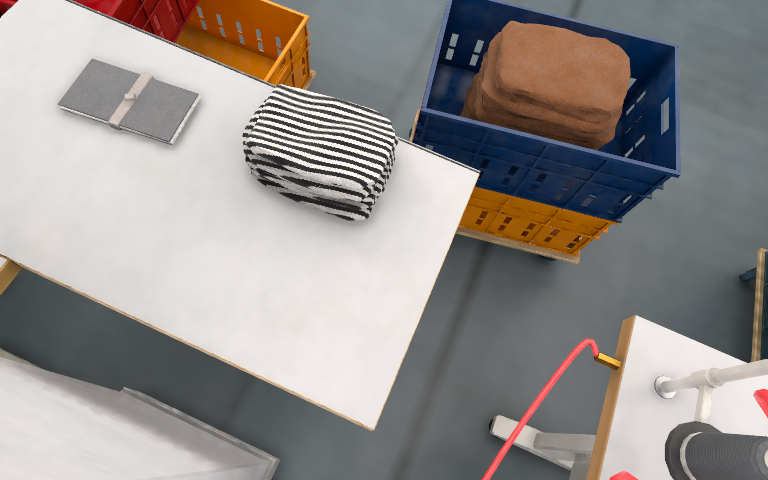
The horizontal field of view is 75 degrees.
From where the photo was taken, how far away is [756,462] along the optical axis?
0.542 metres

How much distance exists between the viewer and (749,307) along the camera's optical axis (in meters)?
1.715

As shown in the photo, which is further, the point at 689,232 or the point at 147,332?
the point at 689,232

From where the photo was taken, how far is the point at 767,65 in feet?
7.145

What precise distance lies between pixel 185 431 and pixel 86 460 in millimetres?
699

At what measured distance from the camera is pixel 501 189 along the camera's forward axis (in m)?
1.351

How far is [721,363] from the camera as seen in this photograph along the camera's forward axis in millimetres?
826

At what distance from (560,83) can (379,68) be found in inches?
38.52

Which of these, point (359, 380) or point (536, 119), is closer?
point (359, 380)

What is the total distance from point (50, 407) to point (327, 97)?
58.4cm

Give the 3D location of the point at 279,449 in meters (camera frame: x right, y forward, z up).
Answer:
(-0.293, 1.406, -0.587)

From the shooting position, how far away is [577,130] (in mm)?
1183

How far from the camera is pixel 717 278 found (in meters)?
1.747

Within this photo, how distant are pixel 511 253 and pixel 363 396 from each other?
1081 mm

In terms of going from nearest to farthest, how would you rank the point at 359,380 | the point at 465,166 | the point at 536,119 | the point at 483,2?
1. the point at 359,380
2. the point at 465,166
3. the point at 536,119
4. the point at 483,2

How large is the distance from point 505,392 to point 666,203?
0.955 metres

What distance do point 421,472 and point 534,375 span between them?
0.452 metres

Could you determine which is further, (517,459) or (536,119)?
(517,459)

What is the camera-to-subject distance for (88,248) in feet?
2.632

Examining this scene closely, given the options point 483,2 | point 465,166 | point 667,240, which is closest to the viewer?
point 465,166

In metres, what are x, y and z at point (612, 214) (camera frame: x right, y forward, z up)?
(0.609, 1.339, 0.068)

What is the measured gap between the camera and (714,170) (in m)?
1.929

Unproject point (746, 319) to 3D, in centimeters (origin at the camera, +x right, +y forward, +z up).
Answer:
(122.5, 169.6, -26.9)
